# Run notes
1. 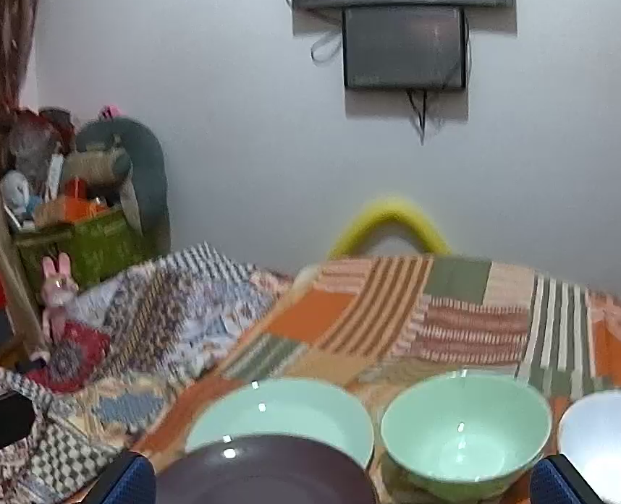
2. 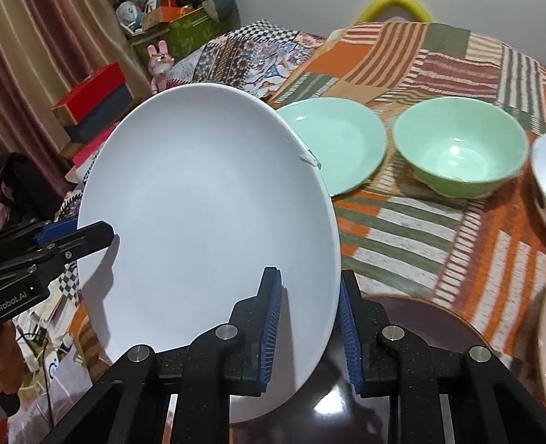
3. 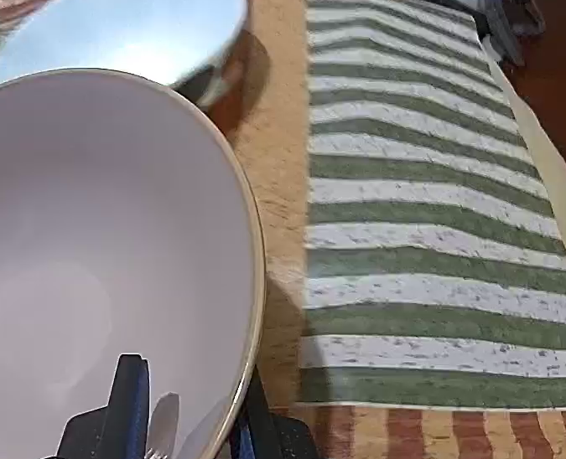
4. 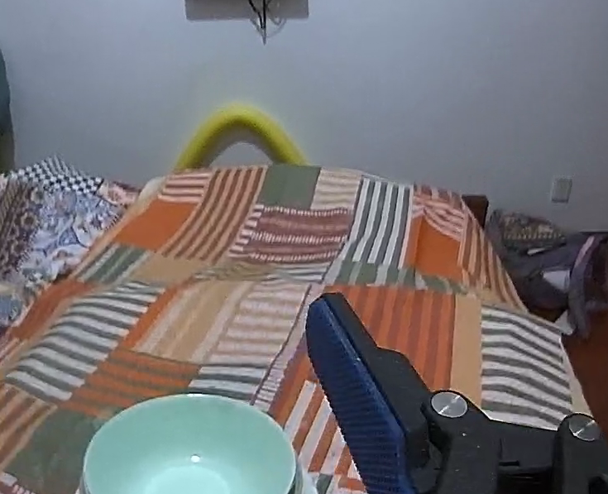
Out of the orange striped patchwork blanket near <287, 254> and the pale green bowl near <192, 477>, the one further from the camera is the orange striped patchwork blanket.
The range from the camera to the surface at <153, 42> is 1.6 m.
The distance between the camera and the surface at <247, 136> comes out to 1.8 m.
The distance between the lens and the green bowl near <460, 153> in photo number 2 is 0.3 m.
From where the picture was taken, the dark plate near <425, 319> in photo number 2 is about 0.2 m away.
